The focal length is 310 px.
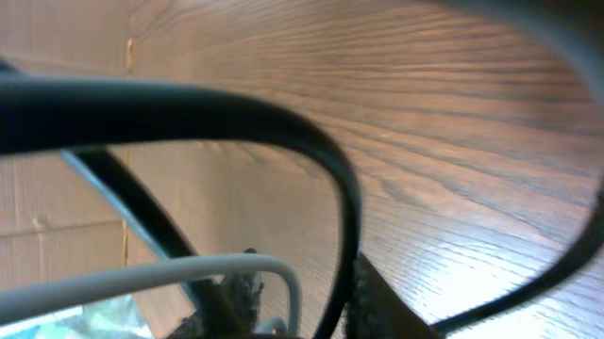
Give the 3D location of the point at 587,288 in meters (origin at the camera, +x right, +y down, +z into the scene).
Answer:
(0.134, 0.056, 0.141)

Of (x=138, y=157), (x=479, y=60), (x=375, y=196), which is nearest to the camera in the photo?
(x=479, y=60)

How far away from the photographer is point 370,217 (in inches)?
9.12

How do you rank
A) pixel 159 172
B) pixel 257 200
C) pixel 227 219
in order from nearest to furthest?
pixel 257 200 < pixel 227 219 < pixel 159 172

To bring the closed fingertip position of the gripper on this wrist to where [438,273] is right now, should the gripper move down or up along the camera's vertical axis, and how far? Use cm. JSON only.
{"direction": "down", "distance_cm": 3.2}

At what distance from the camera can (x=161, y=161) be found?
0.59 m

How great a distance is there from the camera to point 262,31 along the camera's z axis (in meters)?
0.33

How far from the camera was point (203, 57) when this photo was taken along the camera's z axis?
443 millimetres

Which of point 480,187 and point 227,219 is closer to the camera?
point 480,187

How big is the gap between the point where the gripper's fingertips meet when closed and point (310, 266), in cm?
19.6

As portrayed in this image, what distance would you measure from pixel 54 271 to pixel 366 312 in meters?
0.94

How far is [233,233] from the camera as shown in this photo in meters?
0.39

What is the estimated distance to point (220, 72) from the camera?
1.332ft

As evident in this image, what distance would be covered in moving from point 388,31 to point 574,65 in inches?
4.34

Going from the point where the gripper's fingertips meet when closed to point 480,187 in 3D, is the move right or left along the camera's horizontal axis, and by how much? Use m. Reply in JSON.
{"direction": "right", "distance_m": 0.104}

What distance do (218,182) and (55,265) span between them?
626 mm

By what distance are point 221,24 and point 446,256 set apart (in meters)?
0.38

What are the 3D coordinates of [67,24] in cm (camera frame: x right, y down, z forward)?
(-50.9, -31.5, 66.6)

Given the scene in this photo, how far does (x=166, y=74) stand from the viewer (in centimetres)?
56.2

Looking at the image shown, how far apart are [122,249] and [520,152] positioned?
932 millimetres

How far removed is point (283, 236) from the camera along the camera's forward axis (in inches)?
12.28

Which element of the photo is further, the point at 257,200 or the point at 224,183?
the point at 224,183

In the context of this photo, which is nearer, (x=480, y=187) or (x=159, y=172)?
(x=480, y=187)

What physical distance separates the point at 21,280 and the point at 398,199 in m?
0.90

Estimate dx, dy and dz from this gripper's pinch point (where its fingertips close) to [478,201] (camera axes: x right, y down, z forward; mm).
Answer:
(103, -16, 80)

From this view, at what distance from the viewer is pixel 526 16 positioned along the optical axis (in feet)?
0.51

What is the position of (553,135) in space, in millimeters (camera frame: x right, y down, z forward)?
(125, -16, 149)
